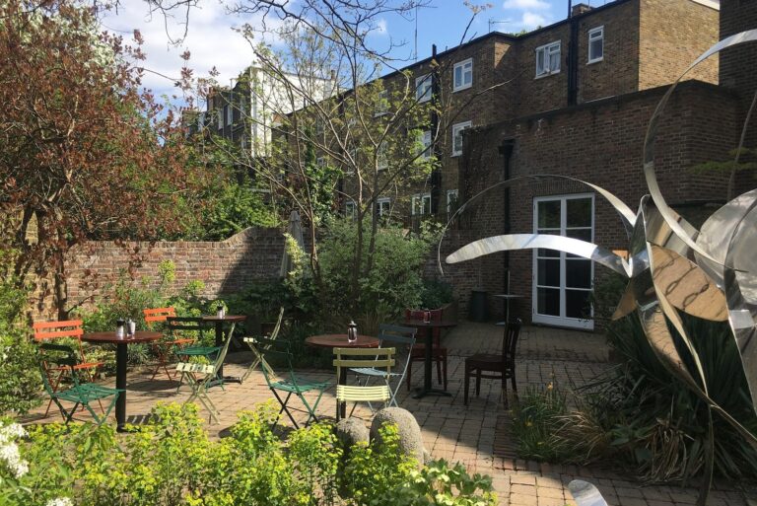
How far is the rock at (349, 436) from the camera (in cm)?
422.7
